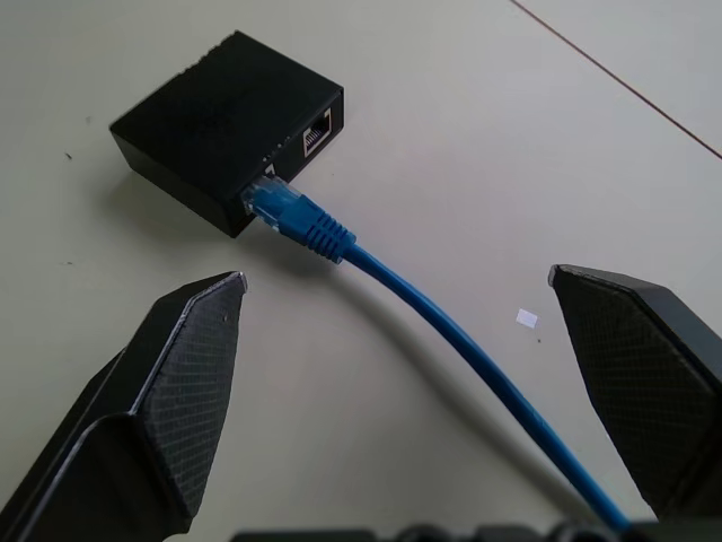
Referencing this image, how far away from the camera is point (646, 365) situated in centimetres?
7.0

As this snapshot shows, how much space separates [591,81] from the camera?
0.20 m

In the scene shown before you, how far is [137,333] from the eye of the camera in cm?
7.0

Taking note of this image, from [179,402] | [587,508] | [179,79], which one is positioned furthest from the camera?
[179,79]

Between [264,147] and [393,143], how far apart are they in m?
0.06

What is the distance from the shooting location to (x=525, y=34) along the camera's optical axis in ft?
0.70

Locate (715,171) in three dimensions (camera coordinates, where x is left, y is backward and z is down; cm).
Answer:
(-14.6, -17.9, -4.0)

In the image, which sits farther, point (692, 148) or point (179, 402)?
point (692, 148)

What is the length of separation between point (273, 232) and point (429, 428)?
0.271 ft

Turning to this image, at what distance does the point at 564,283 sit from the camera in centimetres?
9.7

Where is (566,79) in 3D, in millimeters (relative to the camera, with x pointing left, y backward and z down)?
(-96, -200, -87)

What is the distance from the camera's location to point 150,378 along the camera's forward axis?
0.06m

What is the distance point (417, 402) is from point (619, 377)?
0.217 feet

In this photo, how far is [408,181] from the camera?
169 mm

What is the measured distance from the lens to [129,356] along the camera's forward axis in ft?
0.21

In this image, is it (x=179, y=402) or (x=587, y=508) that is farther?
(x=587, y=508)

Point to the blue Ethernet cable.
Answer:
(451, 328)
